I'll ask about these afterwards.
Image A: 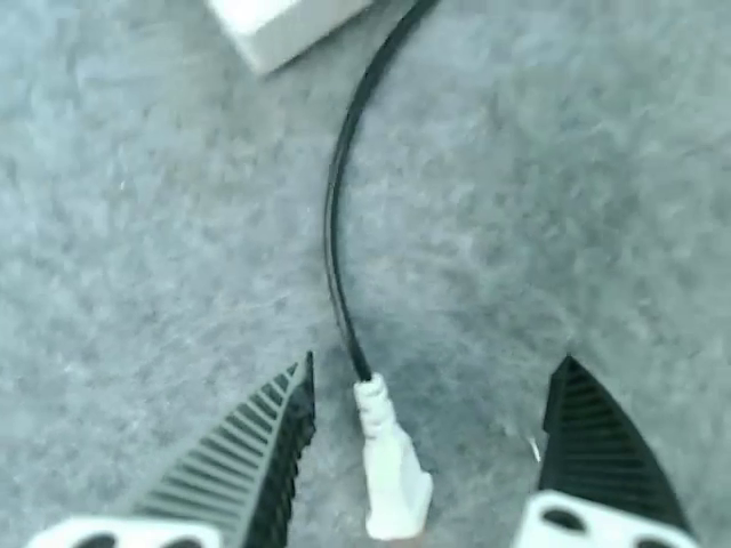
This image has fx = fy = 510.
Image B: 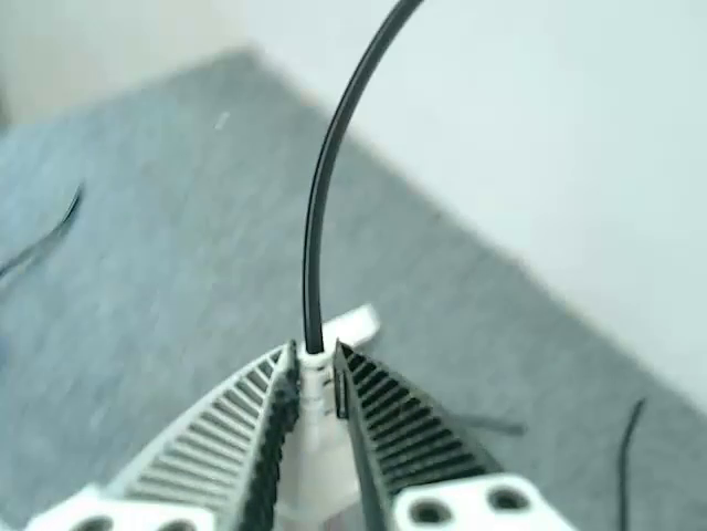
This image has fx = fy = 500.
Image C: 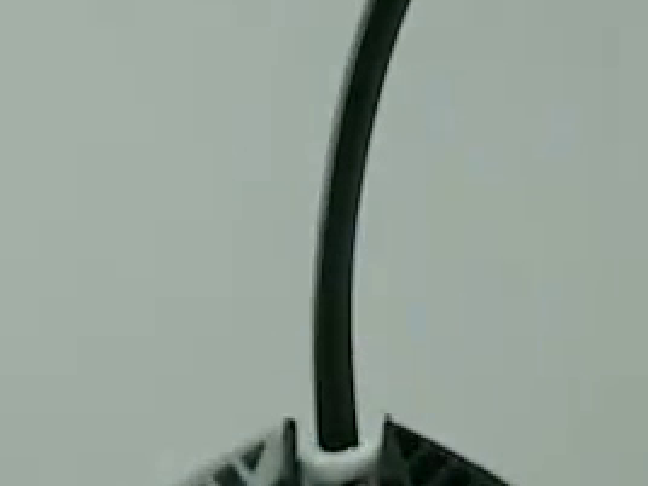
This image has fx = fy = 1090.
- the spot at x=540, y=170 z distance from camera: 56.5 cm
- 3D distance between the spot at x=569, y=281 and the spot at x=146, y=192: 22.2 cm
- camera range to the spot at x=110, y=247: 56.2 cm
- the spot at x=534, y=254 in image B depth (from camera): 45.8 cm
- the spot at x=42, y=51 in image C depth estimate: 55.8 cm
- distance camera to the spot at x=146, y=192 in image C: 56.6 cm
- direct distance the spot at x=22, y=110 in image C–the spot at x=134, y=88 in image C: 5.5 cm
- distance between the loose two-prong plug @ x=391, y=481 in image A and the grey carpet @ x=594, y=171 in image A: 9.6 cm
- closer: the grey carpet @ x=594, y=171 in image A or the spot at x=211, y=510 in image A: The spot at x=211, y=510 in image A
